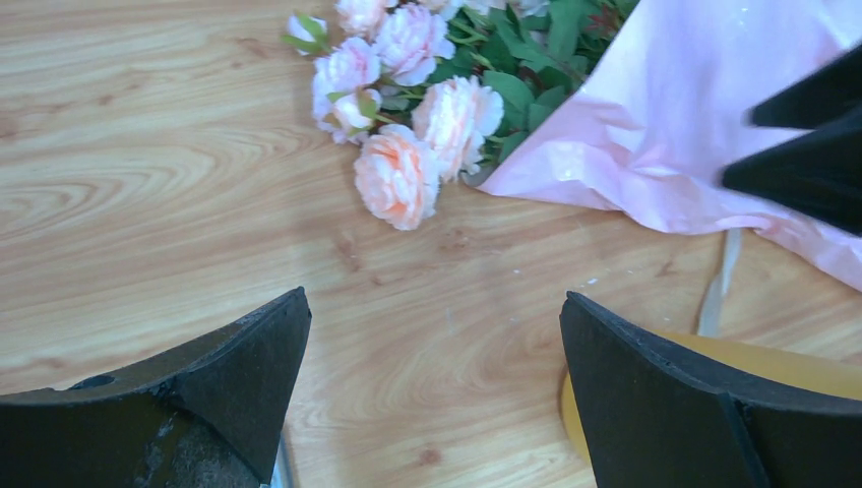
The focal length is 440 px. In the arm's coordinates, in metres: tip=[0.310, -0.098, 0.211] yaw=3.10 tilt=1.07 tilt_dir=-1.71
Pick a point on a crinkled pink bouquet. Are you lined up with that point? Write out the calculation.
Crinkled pink bouquet: at (453, 114)
Where the gripper would land, going straight down: (389, 312)
Error right in the image ≈ 0.034 m
Error up in the image ≈ 0.133 m
Image right, in the arm's axes = (cos(yaw), sin(yaw)) = (cos(3.10), sin(3.10)) = (-0.999, 0.042)
Image up, in the arm's axes = (-sin(yaw), cos(yaw)) = (-0.042, -0.999)
Move = error right × image right + error up × image up = 0.034 × (-0.999, 0.042) + 0.133 × (-0.042, -0.999) = (-0.040, -0.131) m
Goal = tip + move = (0.310, -0.098) + (-0.040, -0.131) = (0.270, -0.229) m
Length of the move = √((-0.040)² + (-0.131)²) = 0.137 m
Lined up (within 0.02 m)? 0.137 ≥ 0.02, so no
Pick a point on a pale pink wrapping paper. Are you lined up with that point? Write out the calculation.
Pale pink wrapping paper: at (626, 153)
Where the gripper would land, going straight down: (389, 312)
Error right in the image ≈ 0.172 m
Error up in the image ≈ 0.122 m
Image right, in the arm's axes = (cos(yaw), sin(yaw)) = (cos(3.10), sin(3.10)) = (-0.999, 0.042)
Image up, in the arm's axes = (-sin(yaw), cos(yaw)) = (-0.042, -0.999)
Move = error right × image right + error up × image up = 0.172 × (-0.999, 0.042) + 0.122 × (-0.042, -0.999) = (-0.177, -0.115) m
Goal = tip + move = (0.310, -0.098) + (-0.177, -0.115) = (0.133, -0.213) m
Length of the move = √((-0.177)² + (-0.115)²) = 0.211 m
Lined up (within 0.02 m)? 0.211 ≥ 0.02, so no
